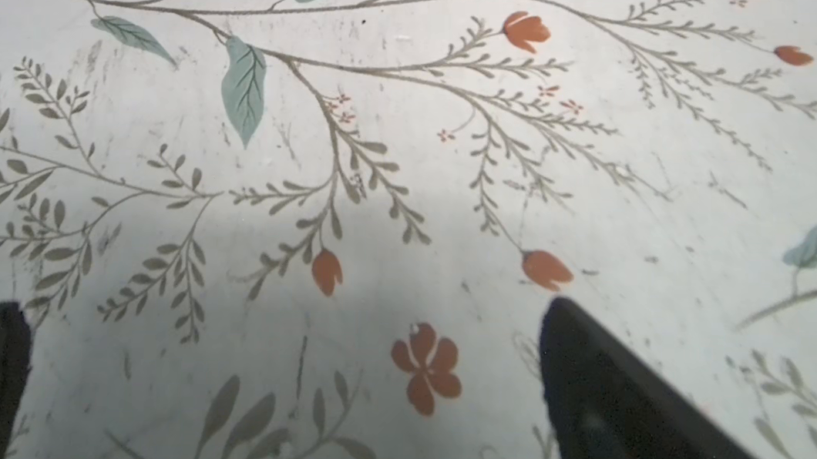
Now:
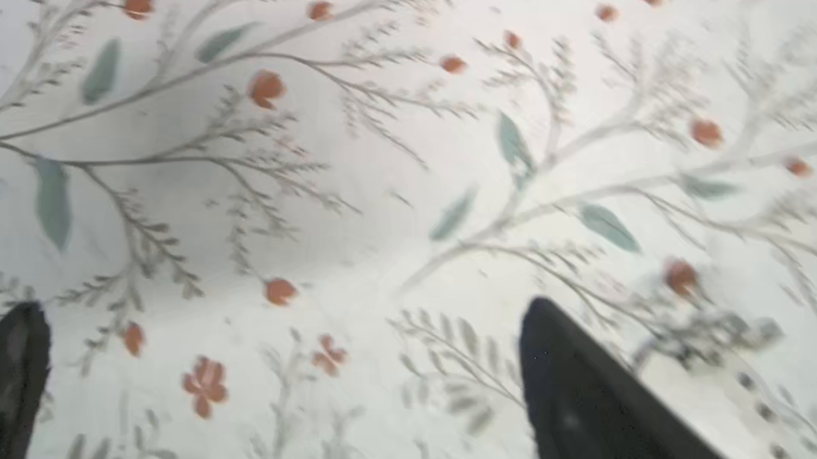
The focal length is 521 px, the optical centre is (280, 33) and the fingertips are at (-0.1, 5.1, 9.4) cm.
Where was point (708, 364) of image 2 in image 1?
out of view
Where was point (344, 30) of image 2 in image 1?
out of view
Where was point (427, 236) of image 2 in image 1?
[781, 257]
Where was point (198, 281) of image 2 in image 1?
[423, 223]
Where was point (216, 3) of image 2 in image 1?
out of view
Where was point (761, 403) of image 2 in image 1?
out of view
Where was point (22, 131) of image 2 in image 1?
[220, 10]
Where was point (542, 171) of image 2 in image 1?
out of view
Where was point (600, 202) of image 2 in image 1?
out of view
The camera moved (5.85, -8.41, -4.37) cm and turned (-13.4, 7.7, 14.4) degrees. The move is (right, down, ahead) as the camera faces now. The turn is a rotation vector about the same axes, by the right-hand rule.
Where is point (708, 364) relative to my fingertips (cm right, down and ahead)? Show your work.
In image 1: out of view, so can't triangulate
Depth ≈ 17.6 cm
Right of the camera ≈ 14.5 cm
Down from the camera ≈ 10.5 cm
Offset = (right, down, depth) − fingertips = (14.5, 10.5, 17.6) − (-0.1, 5.1, 9.4) = (14.6, 5.4, 8.2) cm
Would the fingertips close on that exact spot? no
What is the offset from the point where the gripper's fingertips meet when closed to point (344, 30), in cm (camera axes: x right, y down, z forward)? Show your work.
In image 1: out of view, so can't triangulate
Depth ≈ 23.3 cm
Right of the camera = (x − centre x) × depth ÷ focal length = (344 − 280) × 23.3 ÷ 521 = 2.9 cm
Down from the camera = (y − centre y) × depth ÷ focal length = (30 − 33) × 23.3 ÷ 521 = -0.1 cm
Offset = (right, down, depth) − fingertips = (2.9, -0.1, 23.3) − (-0.1, 5.1, 9.4) = (3.0, -5.2, 13.9) cm
Would the fingertips close on that exact spot? no
